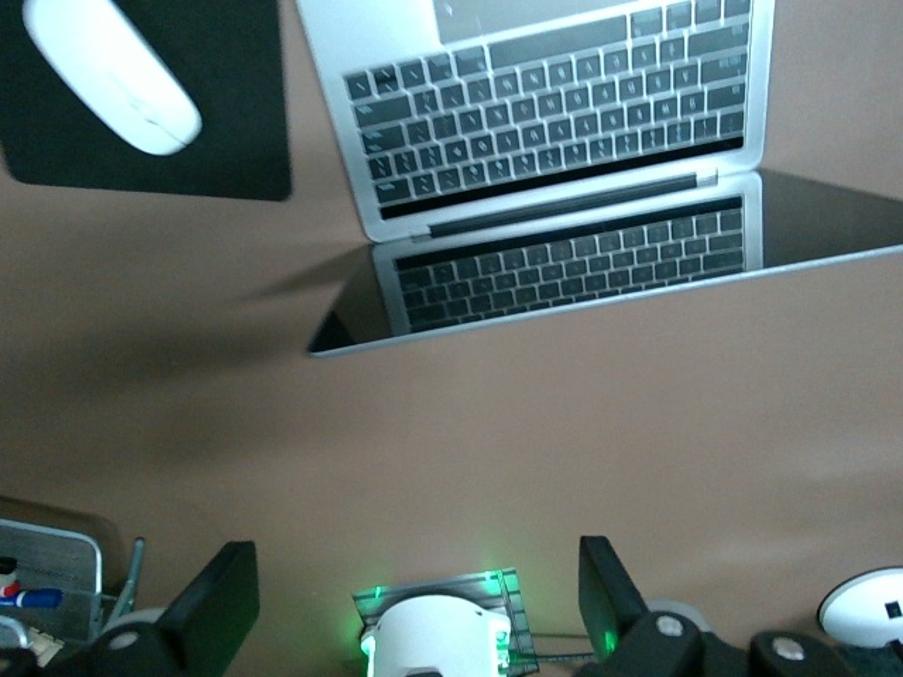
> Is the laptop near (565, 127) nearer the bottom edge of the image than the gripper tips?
No.
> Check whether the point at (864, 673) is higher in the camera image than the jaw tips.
No.
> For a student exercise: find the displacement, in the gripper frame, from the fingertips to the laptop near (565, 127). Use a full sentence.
Getting the fingertips onto the laptop near (565, 127) requires moving 3.4 inches right, 7.7 inches up and 9.5 inches forward.
